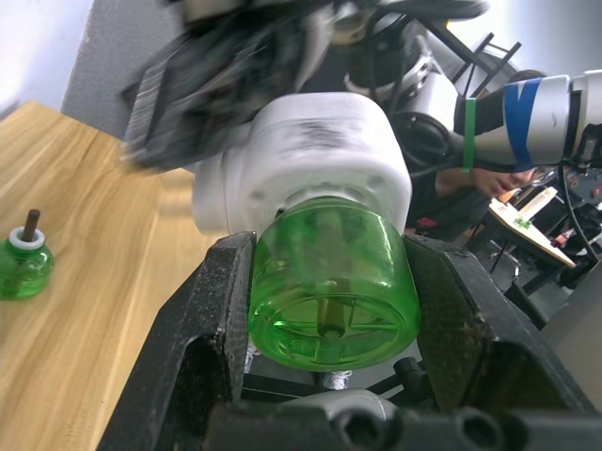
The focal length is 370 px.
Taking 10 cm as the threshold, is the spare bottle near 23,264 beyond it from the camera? Yes.
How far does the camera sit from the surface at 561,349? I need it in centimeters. 24.4 cm.
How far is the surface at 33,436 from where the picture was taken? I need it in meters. 0.183 m.
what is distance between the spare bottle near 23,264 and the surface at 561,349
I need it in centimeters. 34.1 cm.
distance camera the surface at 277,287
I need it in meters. 0.079 m.
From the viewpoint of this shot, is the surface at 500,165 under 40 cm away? Yes.
